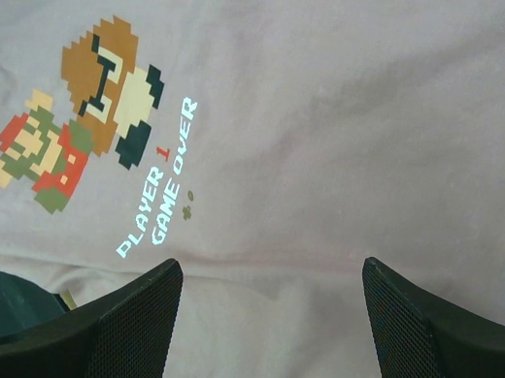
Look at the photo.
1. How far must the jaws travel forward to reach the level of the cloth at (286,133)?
0.114 m
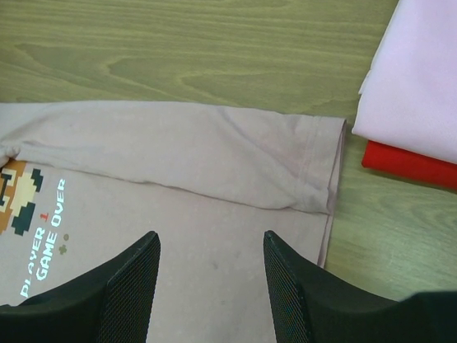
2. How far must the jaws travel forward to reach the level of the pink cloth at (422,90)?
0.103 m
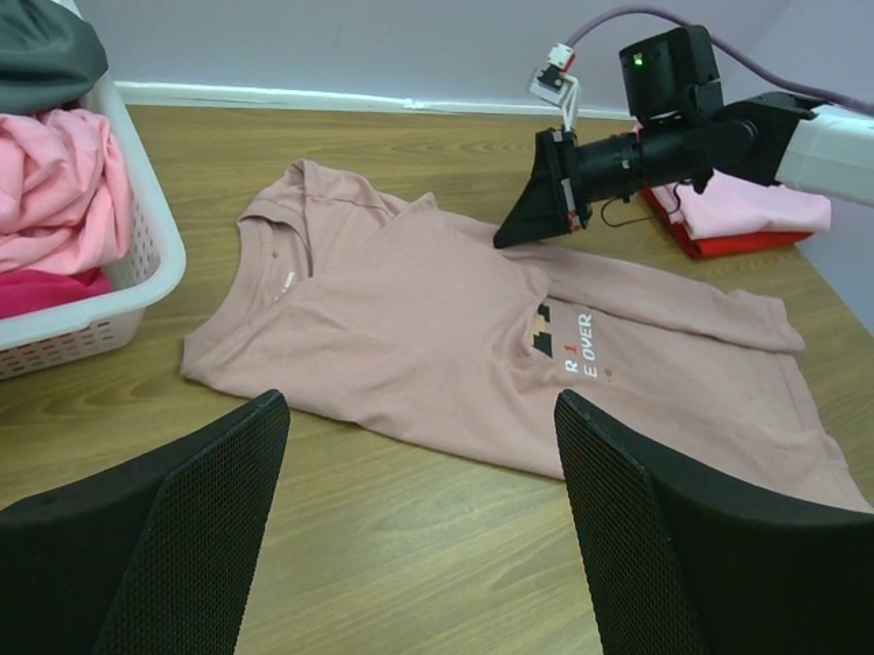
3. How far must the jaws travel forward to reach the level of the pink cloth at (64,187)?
0.190 m
